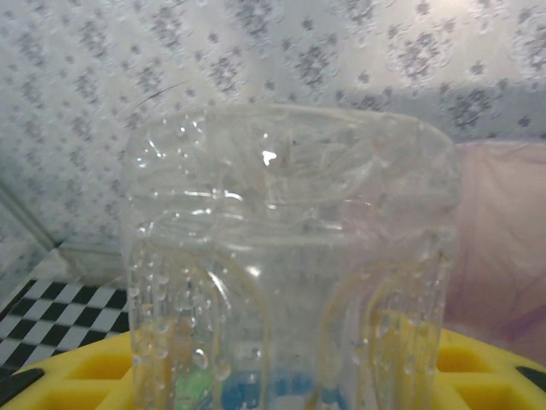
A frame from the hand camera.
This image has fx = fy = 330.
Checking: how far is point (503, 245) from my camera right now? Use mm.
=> 383 mm.
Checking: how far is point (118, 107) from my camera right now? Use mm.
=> 510 mm.
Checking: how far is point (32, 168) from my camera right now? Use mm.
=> 677 mm.
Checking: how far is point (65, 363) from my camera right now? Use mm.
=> 66 mm.
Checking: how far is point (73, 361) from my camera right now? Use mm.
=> 66 mm.
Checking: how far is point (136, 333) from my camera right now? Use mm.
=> 78 mm.
